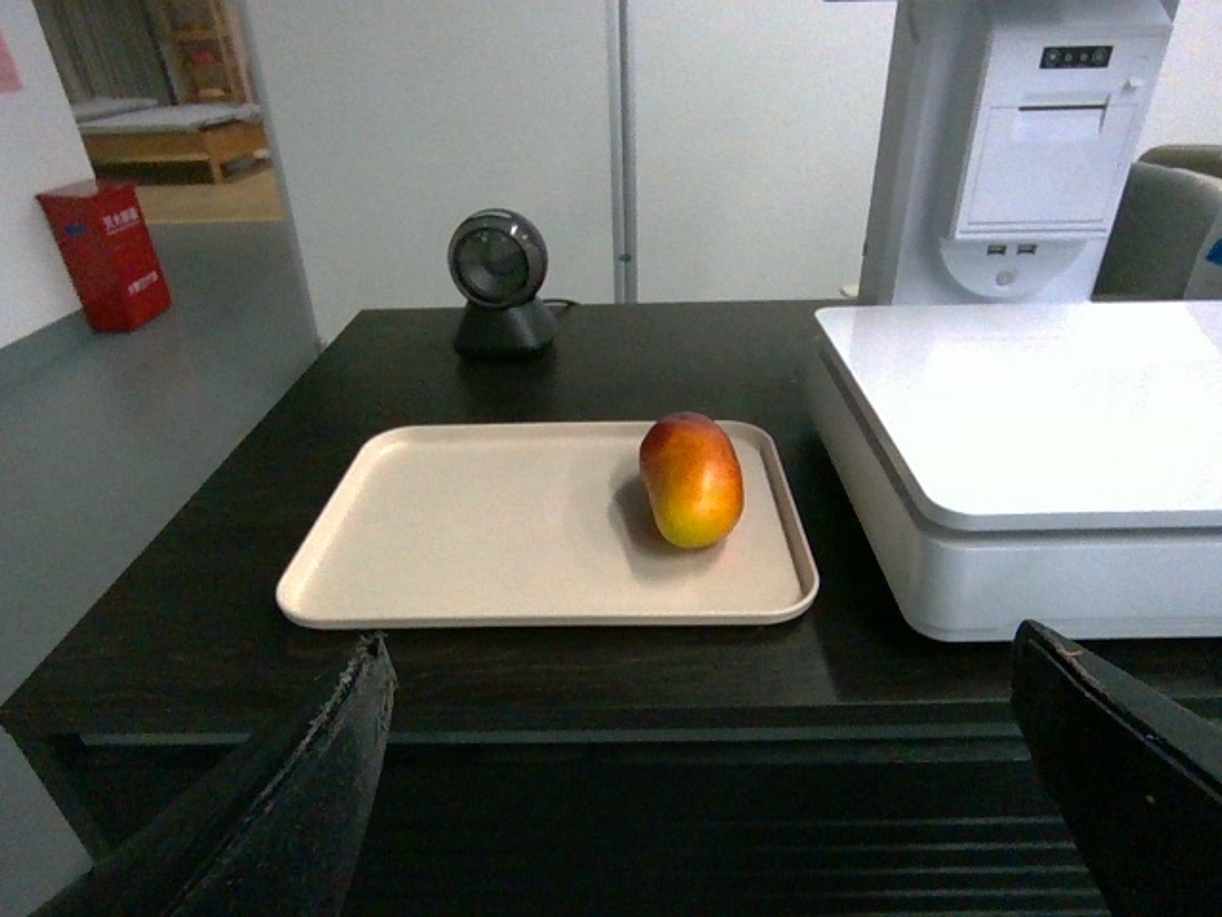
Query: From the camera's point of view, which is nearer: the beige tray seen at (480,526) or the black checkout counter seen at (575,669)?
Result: The black checkout counter
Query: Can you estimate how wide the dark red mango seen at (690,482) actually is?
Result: Approximately 2.3 inches
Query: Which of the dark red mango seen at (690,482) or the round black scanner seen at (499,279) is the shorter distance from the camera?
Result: The dark red mango
